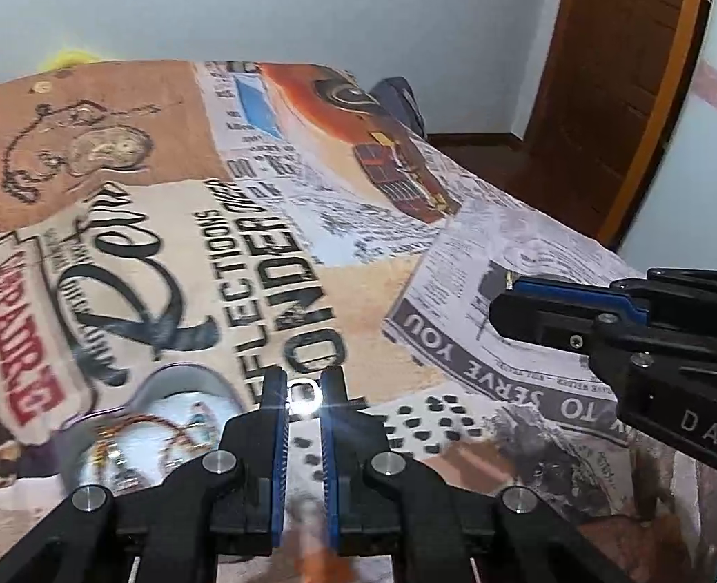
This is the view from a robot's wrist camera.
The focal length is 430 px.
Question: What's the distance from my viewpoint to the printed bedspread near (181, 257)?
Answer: 285 mm

